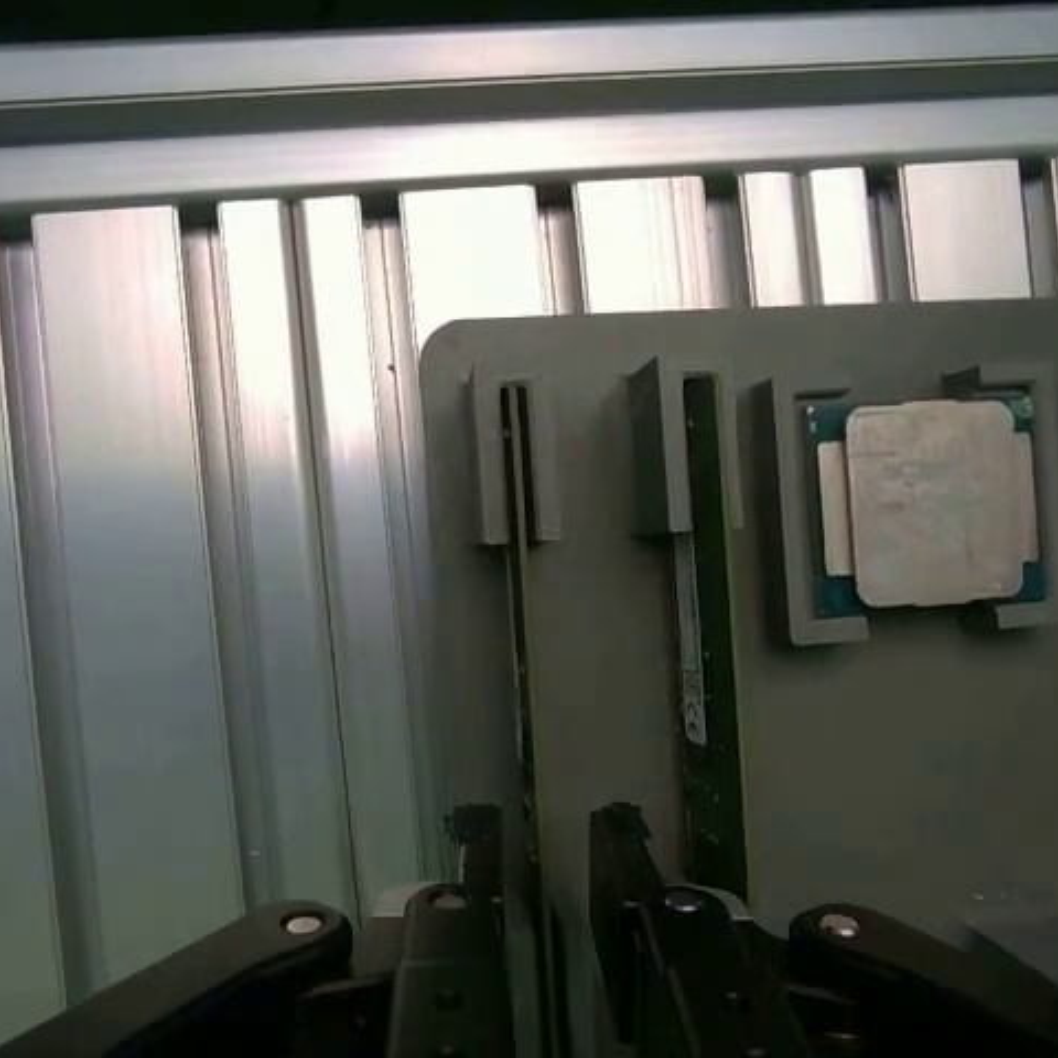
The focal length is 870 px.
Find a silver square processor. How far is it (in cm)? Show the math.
Position in the image: (933, 463)
Endpoints: (930, 403), (944, 605)
Span in the image = √((944 − 930)² + (605 − 403)²) = 202 px
True span ≈ 4.3 cm
Depth = focal length × true span ÷ span in the image = 870 × 4.3 ÷ 202 = 18.5 cm
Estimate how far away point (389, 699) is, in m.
0.19
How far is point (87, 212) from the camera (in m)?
0.19
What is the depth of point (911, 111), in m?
0.21
